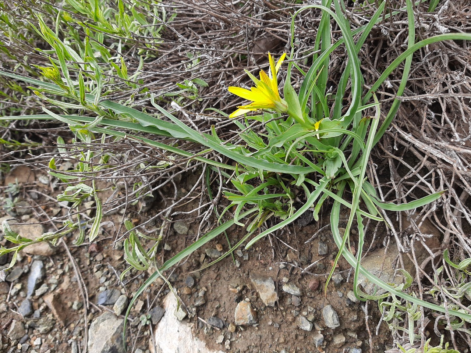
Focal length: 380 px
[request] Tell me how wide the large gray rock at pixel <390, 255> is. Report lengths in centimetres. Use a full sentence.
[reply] To grasp the large gray rock at pixel <390, 255>, the gripper must open about 6.2 cm.
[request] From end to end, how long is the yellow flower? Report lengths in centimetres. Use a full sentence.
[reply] Measured along its longest side, the yellow flower is about 4.5 cm.
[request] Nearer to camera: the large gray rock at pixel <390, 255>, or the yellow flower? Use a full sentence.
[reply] Of the large gray rock at pixel <390, 255> and the yellow flower, the lower depth value goes to the yellow flower.
